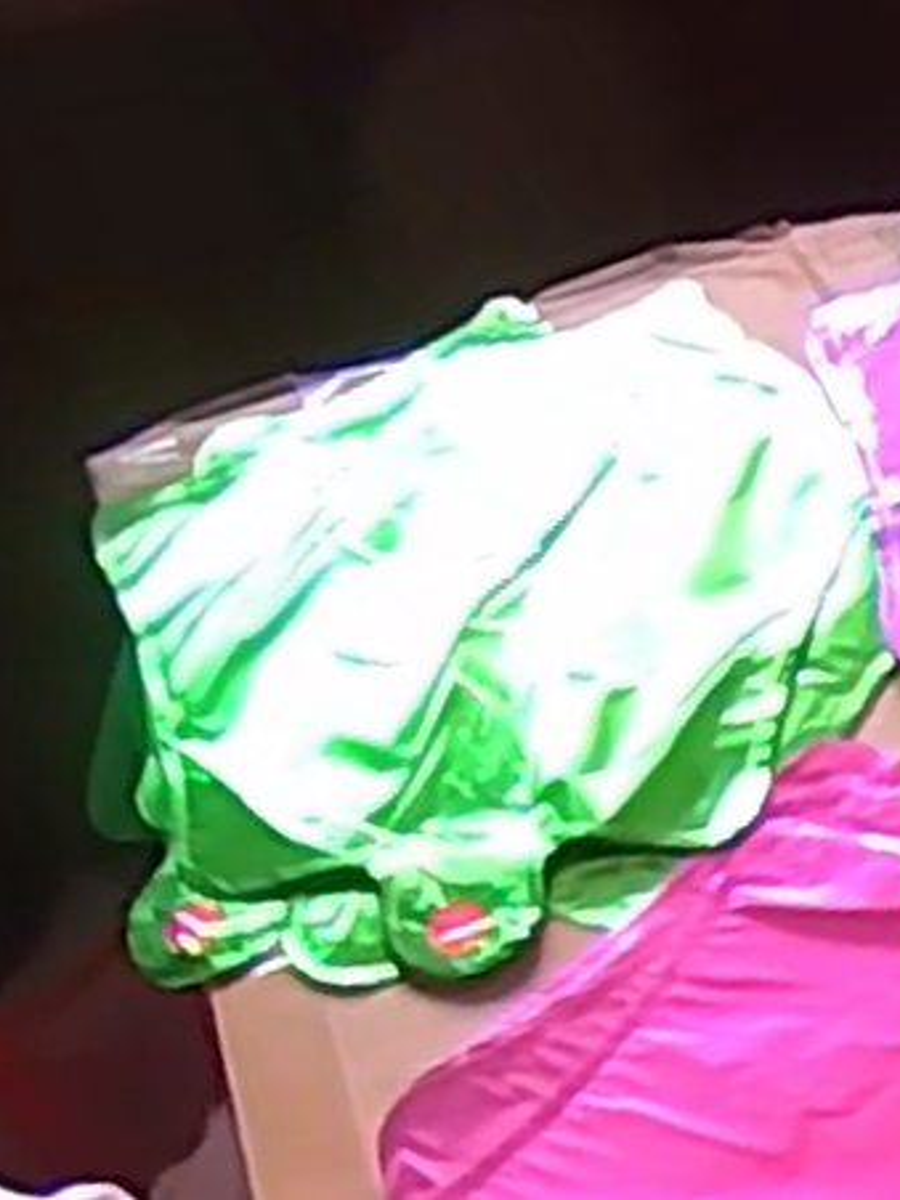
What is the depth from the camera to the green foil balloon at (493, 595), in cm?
63.0
